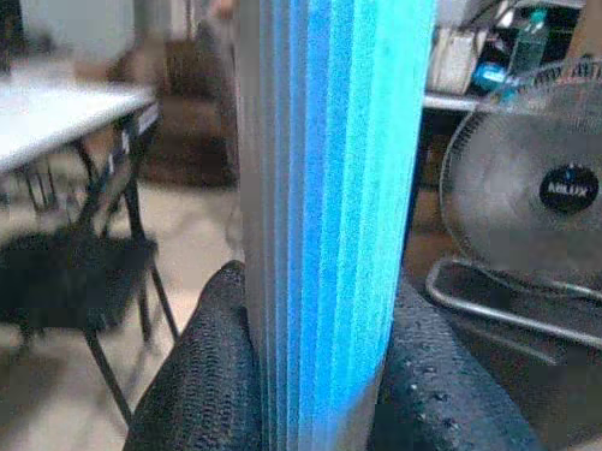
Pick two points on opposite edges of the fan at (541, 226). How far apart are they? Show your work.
True size ≈ 50.0 cm
Opposite edges: (527, 327), (564, 64)
Apparent size = sqrt((564 - 527)^2 + (327 - 64)^2) = 266 px
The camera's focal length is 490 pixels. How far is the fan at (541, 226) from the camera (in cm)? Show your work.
Depth = focal length * true size / apparent size = 490 * 50.0 / 266 = 92.1 cm
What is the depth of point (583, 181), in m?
0.886
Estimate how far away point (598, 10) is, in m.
1.001
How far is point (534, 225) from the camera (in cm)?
92.6
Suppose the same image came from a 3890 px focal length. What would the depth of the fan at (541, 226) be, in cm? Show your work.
Depth = focal length * true size / apparent size = 3890 * 50.0 / 266 = 731.2 cm
